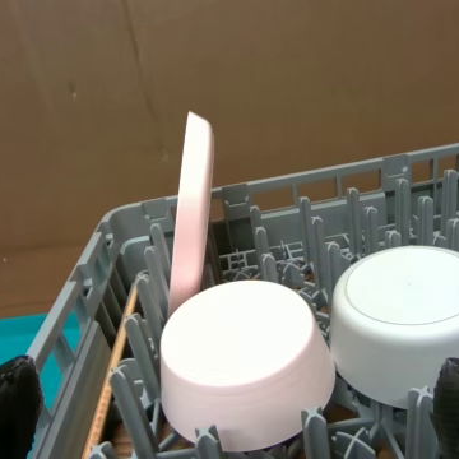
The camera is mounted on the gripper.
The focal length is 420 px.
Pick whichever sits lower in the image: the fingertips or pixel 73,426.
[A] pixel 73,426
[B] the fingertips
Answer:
A
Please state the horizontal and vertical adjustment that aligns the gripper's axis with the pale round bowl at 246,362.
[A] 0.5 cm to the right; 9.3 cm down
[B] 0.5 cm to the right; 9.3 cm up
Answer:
A
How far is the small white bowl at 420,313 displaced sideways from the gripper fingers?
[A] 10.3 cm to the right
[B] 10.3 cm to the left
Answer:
A
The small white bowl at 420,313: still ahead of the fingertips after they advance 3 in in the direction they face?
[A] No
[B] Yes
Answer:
B
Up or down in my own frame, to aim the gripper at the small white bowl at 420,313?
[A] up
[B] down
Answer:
B
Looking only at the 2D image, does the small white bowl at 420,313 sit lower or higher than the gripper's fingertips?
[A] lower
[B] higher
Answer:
B
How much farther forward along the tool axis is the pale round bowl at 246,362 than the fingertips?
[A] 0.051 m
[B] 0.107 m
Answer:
B
